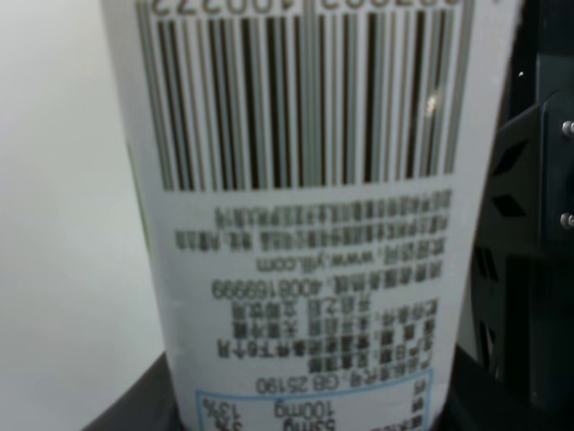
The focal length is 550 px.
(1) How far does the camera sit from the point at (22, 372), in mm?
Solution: 272mm
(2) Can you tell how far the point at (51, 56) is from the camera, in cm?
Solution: 28cm
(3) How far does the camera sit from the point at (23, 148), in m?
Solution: 0.28m
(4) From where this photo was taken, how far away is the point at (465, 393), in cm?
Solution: 8cm
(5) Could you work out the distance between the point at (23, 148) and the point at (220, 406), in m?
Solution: 0.25m
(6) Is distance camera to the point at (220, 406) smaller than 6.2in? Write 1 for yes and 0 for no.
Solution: 1
